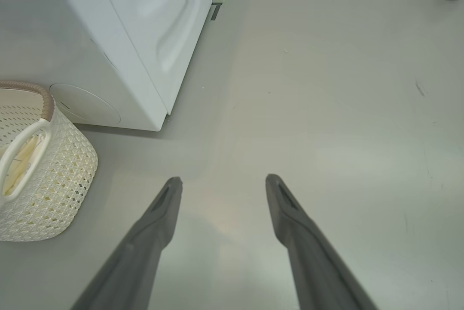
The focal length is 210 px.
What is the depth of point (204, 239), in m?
0.315
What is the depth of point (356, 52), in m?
0.467
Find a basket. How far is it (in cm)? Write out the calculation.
Position in the image: (29, 215)
Edges: (23, 82), (23, 240)
Apparent span = 240 − 82 = 158 px
Real span ≈ 21.9 cm
Distance from the camera = focal length × real span / apparent span = 210 × 21.9 / 158 = 29.1 cm
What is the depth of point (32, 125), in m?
0.260
